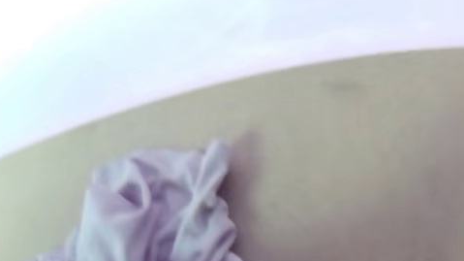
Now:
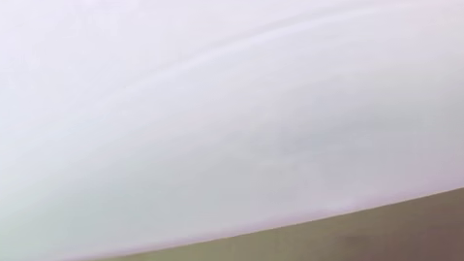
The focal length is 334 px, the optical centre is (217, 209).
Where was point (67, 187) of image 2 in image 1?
[6, 58]
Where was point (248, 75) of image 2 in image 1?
out of view
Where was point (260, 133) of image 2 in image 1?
out of view
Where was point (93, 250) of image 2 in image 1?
[46, 129]
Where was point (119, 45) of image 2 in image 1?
out of view
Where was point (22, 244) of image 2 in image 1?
out of view
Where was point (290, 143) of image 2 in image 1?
out of view
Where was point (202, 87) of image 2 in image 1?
out of view
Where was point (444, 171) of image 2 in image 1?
[453, 25]
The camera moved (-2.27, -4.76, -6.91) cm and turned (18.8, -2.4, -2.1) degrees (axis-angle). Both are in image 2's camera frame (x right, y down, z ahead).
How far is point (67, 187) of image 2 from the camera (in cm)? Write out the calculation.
Same point in image 1: (6, 58)
Lens distortion: too large to triangulate
Depth by eye ≈ 43.0 cm
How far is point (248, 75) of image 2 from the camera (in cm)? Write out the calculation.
Same point in image 1: out of view, so can't triangulate
Depth by eye ≈ 30.2 cm
